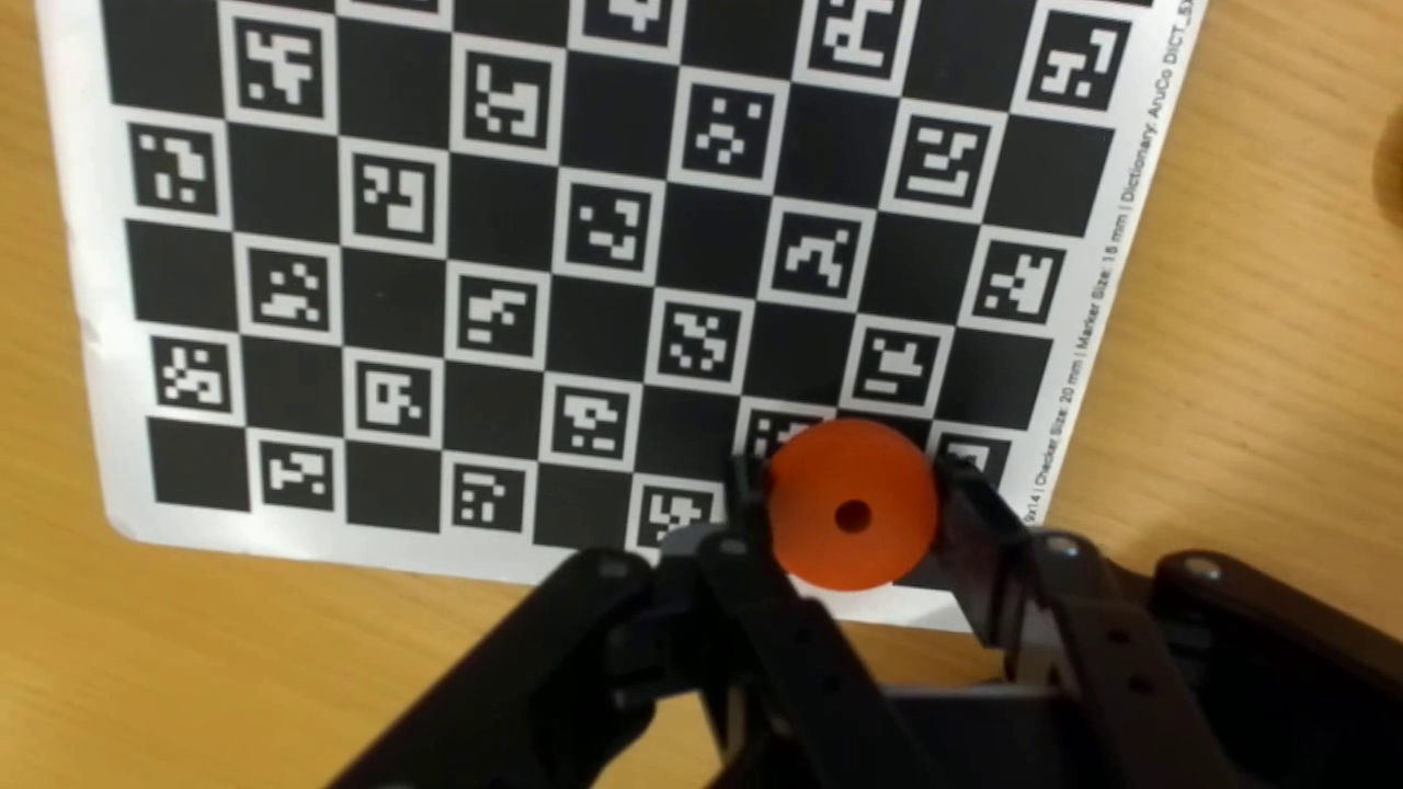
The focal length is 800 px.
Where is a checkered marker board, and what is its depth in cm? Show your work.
Location: (513, 248)
Opposite edges: (77, 290), (1113, 290)
Size in pixels = 1113 - 77 = 1036 px
Real size: about 20.0 cm
Distance from the camera = focal length * real size / size in pixels = 800 * 20.0 / 1036 = 15.4 cm
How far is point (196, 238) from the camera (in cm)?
15.2
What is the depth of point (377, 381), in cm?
16.2
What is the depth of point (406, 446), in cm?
16.7
